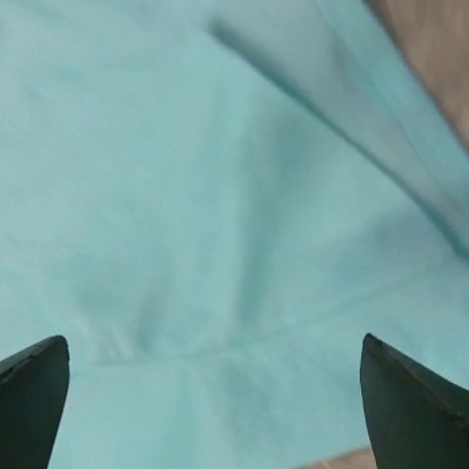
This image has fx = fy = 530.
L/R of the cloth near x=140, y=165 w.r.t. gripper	Left.
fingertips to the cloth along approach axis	127 millimetres.
